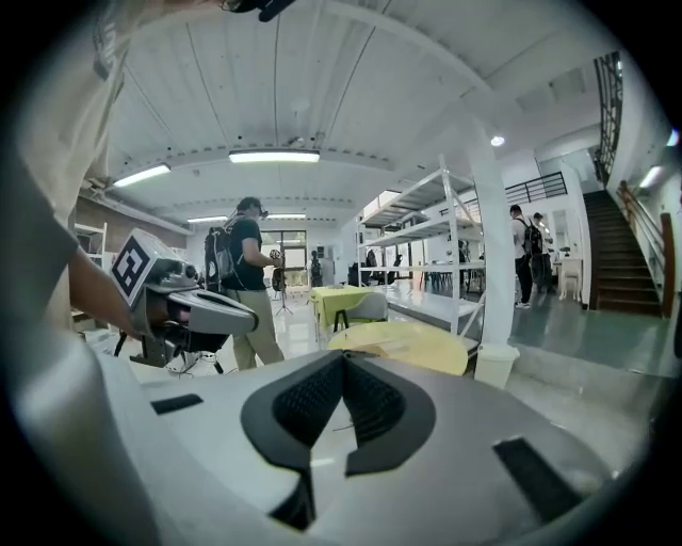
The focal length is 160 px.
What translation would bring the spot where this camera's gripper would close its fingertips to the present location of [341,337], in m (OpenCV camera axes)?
(0.000, 0.286, 0.640)

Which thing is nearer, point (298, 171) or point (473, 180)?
point (473, 180)

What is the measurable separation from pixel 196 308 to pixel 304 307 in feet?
13.722

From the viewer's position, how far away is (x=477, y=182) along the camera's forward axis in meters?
1.182

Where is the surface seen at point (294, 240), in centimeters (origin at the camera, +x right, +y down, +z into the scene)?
(-155.0, -88.0, 499.8)

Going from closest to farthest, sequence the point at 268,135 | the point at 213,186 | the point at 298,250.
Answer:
the point at 268,135 → the point at 213,186 → the point at 298,250

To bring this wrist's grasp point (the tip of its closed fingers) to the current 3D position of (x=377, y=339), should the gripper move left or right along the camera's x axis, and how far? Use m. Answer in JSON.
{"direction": "right", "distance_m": 0.150}

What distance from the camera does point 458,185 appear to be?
1.361 meters

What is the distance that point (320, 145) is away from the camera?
80.05 inches

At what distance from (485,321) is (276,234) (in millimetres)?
5220

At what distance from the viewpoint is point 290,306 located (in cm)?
421.8

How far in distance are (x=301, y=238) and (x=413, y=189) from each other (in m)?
4.126

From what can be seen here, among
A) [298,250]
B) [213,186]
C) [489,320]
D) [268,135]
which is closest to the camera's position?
[489,320]

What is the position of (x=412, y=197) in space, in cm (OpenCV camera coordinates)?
(84.1, -84.3, 175.9)

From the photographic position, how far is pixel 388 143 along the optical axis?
2017mm

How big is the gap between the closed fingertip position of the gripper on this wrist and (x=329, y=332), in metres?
1.657

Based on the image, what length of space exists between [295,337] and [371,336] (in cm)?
213.8

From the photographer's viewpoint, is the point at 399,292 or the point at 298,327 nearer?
the point at 399,292

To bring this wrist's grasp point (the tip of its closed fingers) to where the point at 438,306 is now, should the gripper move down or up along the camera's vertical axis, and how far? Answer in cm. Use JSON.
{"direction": "down", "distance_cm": 34.4}

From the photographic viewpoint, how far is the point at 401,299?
1941 mm

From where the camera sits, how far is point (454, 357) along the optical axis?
0.490m

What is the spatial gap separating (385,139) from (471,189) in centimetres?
139.1

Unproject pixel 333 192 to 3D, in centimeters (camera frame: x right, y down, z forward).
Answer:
(-24.4, -184.0, 371.0)

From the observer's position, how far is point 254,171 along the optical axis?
246.1 cm

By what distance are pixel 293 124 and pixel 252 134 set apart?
1.940 ft

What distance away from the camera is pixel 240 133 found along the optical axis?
1.521 m

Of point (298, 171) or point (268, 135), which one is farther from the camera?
point (298, 171)
